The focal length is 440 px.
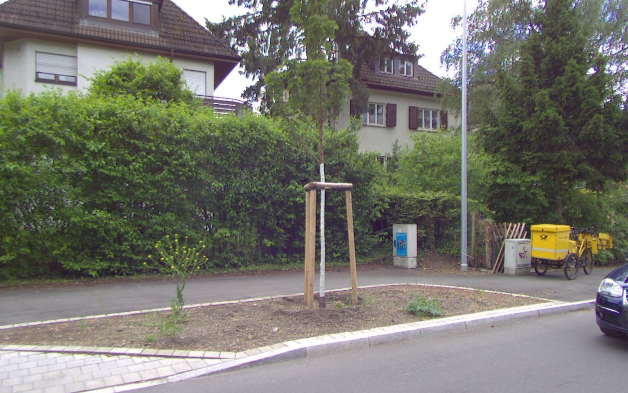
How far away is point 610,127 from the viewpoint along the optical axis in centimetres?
1344

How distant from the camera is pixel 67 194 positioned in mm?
8646

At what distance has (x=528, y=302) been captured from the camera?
7593 mm

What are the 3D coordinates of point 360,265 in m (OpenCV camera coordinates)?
(1.22, 1.77, 11.76)

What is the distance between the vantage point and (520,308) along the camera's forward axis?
714cm

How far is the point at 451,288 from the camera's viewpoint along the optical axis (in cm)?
894

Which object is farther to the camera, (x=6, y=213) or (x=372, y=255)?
(x=372, y=255)

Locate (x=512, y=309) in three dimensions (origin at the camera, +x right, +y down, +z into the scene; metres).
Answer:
(3.05, 1.68, 7.03)

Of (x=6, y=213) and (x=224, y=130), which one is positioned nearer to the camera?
(x=6, y=213)

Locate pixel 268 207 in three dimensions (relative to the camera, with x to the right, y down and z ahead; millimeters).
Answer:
(-1146, 269, 10871)

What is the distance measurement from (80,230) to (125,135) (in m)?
2.09

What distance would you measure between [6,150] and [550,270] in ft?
41.8

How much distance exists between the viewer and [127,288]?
7.60 m

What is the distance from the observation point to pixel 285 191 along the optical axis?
1109 cm

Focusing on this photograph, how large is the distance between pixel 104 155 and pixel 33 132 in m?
1.29

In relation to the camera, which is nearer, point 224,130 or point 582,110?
point 224,130

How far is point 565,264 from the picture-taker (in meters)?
11.1

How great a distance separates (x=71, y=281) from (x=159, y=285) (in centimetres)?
176

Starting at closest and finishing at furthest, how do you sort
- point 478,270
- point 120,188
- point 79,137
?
point 79,137
point 120,188
point 478,270

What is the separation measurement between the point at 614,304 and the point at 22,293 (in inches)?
347

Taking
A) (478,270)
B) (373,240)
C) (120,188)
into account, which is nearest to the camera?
(120,188)

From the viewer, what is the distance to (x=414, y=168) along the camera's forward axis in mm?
14146

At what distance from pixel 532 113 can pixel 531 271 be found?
4.49 m
